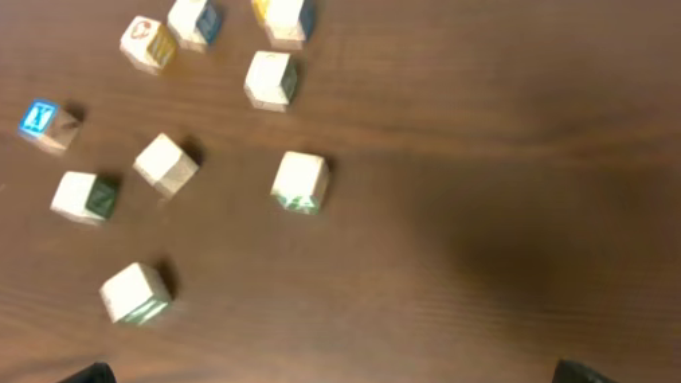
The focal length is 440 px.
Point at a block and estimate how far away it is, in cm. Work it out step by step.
Position in the image: (136, 297)
Edges: (119, 273), (150, 319)
Apparent size = √((150 − 119)² + (319 − 273)²) = 55 px
Physical size ≈ 4.2 cm
Depth = focal length × physical size / apparent size = 440 × 4.2 / 55 = 33.6 cm
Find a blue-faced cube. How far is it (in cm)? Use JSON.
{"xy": [50, 126], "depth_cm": 37.9}
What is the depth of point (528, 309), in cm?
28.4
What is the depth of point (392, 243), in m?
0.315
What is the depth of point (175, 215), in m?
0.359
